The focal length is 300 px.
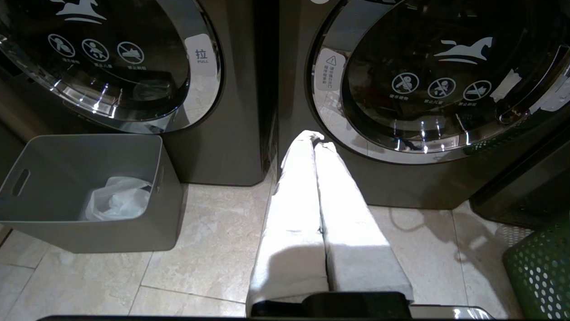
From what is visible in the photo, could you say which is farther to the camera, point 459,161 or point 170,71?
point 459,161

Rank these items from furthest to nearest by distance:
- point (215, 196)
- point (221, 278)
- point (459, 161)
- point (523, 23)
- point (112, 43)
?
point (215, 196) > point (221, 278) > point (459, 161) > point (112, 43) > point (523, 23)

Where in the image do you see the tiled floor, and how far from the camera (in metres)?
[209, 252], 0.979 metres

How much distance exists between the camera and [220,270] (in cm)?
94.7

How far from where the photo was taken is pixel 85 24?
1.938ft

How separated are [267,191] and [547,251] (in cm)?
84.9

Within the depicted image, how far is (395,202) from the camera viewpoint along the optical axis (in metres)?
1.047

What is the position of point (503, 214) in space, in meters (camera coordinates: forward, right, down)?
(1.012, 0.752, 0.186)

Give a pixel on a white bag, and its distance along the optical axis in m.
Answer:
(116, 204), 0.863 m

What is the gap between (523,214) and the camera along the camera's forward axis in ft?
3.239

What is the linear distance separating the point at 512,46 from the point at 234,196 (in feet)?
2.895

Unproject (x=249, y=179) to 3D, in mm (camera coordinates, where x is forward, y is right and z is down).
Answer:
(1062, -127, 66)

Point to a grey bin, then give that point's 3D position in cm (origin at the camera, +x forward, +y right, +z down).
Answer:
(86, 224), at (72.1, -48.4, 15.6)

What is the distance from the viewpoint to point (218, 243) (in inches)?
39.17

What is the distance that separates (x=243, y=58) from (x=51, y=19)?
0.377m

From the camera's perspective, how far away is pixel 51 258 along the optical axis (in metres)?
0.951

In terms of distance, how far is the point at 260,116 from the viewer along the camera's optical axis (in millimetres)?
823

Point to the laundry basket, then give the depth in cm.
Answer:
(544,264), 81.0 cm

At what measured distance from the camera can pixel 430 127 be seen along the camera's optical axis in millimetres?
738

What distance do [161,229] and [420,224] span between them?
86.2 centimetres

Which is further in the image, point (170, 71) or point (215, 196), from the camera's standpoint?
point (215, 196)
